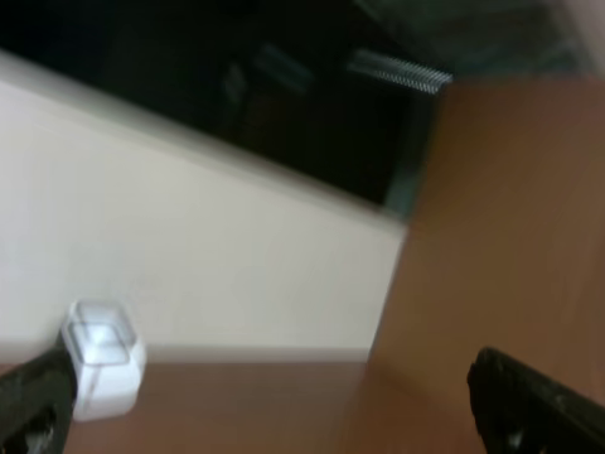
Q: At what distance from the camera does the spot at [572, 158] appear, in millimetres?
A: 882
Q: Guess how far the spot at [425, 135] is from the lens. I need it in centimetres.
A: 115.6
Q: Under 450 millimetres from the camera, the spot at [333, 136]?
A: No.
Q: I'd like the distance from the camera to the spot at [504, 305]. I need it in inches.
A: 36.8
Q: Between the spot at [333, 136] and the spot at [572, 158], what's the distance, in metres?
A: 0.530
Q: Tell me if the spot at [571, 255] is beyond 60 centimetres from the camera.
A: Yes.
